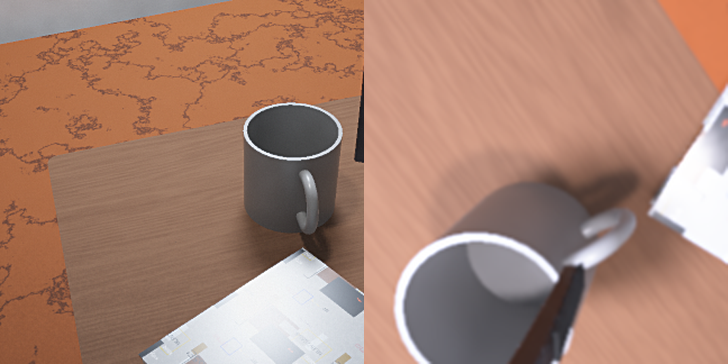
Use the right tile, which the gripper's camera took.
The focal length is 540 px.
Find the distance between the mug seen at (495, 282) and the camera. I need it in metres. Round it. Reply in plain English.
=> From the viewpoint of this photo, the mug seen at (495, 282) is 0.38 m away.
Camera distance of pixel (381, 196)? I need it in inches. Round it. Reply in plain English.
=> Pixel (381, 196) has a depth from the camera of 15 in.
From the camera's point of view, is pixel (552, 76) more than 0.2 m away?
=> Yes
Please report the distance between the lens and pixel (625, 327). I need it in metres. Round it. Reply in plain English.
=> The range from the camera to pixel (625, 327) is 0.37 m.
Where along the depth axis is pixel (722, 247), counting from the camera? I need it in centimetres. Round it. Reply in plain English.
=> Pixel (722, 247) lies at roughly 31 cm from the camera.
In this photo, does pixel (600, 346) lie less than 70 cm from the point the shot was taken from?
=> Yes
